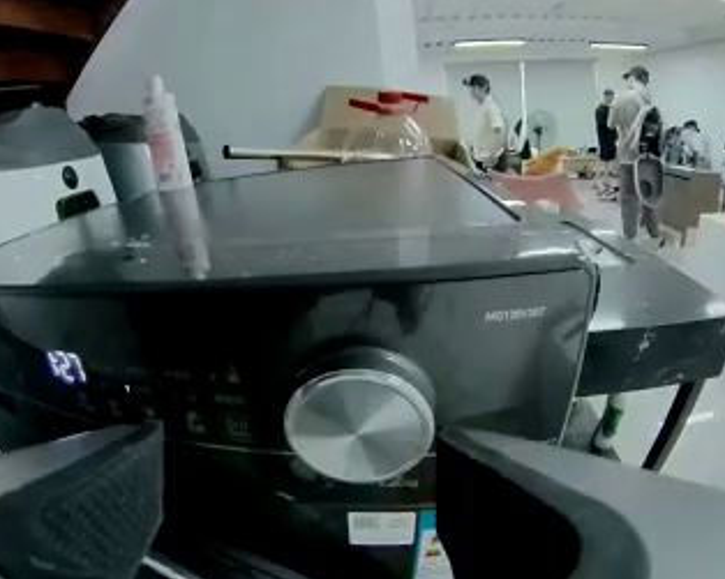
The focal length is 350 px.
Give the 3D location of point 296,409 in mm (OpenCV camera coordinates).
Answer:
(-26, 51, 142)

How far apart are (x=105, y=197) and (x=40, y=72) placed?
1271 mm

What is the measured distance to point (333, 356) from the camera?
0.15 m

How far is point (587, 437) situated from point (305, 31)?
181.3cm

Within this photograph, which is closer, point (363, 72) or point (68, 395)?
point (68, 395)

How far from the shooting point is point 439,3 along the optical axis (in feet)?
12.47

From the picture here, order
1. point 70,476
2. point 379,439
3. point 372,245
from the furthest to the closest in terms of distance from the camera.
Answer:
point 372,245 → point 379,439 → point 70,476

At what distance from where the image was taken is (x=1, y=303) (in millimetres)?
159

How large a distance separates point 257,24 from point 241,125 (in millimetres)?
472

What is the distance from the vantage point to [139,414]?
0.17m

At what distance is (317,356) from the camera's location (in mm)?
152

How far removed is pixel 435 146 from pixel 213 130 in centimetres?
101.5

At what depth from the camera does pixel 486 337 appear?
14.7 cm

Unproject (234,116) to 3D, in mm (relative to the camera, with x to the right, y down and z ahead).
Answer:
(-575, -807, 1428)

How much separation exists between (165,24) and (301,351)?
1.85 metres

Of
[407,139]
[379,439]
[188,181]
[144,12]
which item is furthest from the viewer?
[144,12]

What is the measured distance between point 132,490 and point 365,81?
1.63m

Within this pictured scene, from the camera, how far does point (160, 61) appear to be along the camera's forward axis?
1.27 meters

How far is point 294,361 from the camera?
0.15 m

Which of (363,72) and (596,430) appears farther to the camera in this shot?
(363,72)

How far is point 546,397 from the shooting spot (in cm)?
15.8

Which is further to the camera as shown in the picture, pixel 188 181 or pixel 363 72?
pixel 363 72

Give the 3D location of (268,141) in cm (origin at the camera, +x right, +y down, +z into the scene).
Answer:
(-41.9, -68.8, 149.4)
